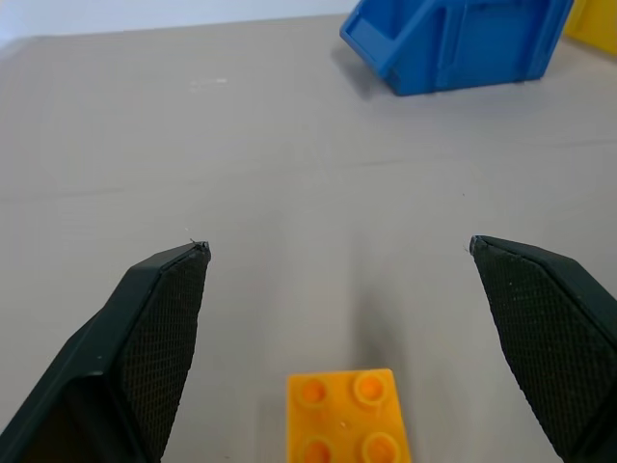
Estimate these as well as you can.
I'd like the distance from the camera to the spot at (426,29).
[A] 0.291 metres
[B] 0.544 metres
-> A
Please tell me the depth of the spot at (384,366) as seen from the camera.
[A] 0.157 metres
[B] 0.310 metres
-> A
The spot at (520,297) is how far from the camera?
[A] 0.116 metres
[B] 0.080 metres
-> B
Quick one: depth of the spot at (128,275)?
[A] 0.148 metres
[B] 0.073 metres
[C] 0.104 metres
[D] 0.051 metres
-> B
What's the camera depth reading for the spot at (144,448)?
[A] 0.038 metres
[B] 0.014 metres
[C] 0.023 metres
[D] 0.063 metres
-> D
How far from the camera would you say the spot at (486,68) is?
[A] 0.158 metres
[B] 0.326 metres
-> B
